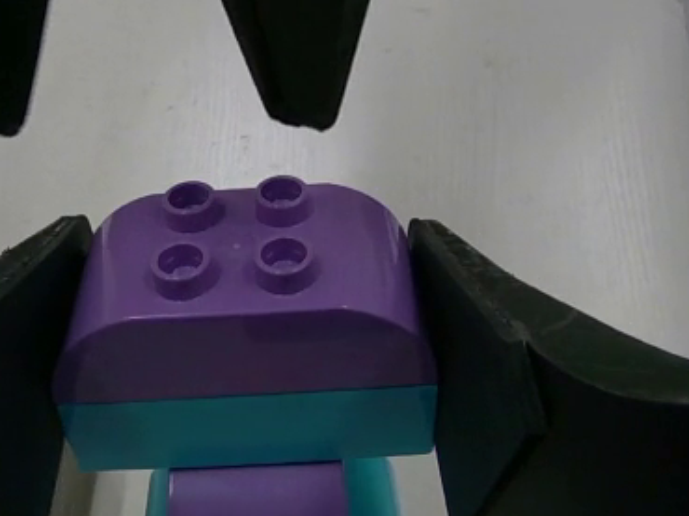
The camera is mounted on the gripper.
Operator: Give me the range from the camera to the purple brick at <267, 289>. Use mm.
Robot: 111 millimetres
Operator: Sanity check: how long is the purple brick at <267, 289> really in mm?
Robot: 54 millimetres
